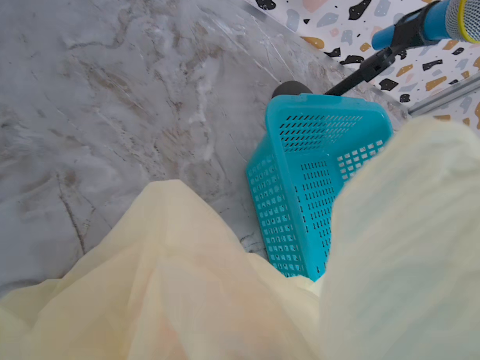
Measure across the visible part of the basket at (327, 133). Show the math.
Physical span ~ 20.7 cm
Edges: (266, 249), (341, 97)
Span in pixels = sqrt((341 - 266)**2 + (249 - 97)**2) = 169 px
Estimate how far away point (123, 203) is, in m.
0.263
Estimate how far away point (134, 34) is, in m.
0.297
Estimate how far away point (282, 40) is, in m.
0.454
